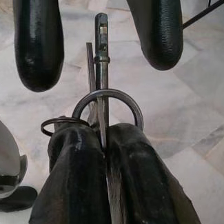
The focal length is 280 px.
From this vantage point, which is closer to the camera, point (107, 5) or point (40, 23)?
point (40, 23)

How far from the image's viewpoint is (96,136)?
0.085 m

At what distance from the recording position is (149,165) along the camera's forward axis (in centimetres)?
6.7

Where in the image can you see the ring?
(115, 92)

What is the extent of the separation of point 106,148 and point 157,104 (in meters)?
0.947

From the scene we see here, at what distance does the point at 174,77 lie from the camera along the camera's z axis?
43.20 inches

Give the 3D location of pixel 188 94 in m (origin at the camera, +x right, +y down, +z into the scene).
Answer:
(0.283, -0.063, 1.059)

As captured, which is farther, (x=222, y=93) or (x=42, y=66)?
(x=222, y=93)

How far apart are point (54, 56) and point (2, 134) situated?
0.326 m

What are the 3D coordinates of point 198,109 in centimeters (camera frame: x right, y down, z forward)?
(31.4, -0.9, 103.1)

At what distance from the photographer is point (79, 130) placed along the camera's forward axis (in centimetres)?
8.4

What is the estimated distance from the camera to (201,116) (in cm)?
101.6

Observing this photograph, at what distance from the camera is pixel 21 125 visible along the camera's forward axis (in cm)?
91.4

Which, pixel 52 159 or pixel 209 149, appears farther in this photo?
pixel 209 149

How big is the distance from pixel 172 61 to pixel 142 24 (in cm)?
1.9

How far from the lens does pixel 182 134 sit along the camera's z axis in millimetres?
970

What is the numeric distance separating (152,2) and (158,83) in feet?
3.236

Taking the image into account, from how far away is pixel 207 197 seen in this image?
0.869 meters
